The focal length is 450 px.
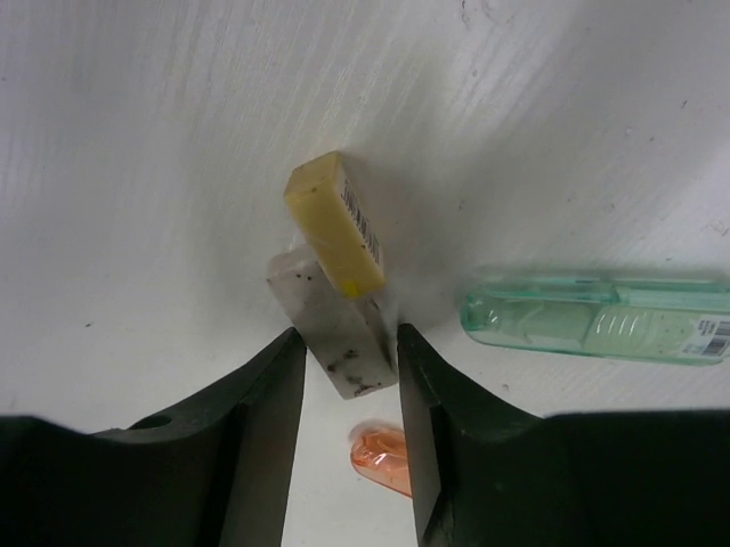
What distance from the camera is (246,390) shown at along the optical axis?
9.1 cm

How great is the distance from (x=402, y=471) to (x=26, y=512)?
0.512ft

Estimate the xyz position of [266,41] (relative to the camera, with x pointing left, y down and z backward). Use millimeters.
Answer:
(24, -55, -104)

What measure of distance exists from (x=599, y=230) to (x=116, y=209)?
5.45 inches

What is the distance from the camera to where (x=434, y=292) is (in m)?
0.141

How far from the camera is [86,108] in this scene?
11.4 centimetres

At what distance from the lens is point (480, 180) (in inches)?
4.78

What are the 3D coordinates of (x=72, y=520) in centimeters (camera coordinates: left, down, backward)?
(2.5, 2.1, -3.8)

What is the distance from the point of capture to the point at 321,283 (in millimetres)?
124

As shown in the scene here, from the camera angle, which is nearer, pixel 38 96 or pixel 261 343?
pixel 38 96

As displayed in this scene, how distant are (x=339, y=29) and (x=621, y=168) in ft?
0.264

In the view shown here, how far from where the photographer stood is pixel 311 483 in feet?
0.648

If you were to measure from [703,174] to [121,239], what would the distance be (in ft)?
0.540

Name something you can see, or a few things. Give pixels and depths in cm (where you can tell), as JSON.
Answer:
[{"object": "yellow sleeve", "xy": [337, 222], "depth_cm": 10.6}, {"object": "white eraser", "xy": [330, 331], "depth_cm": 13.3}, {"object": "clear green pen", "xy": [593, 317]}]

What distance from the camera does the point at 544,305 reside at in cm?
13.1

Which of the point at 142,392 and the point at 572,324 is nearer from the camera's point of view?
the point at 572,324

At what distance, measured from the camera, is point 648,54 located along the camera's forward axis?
10.4 cm

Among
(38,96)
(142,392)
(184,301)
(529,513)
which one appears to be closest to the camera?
(529,513)
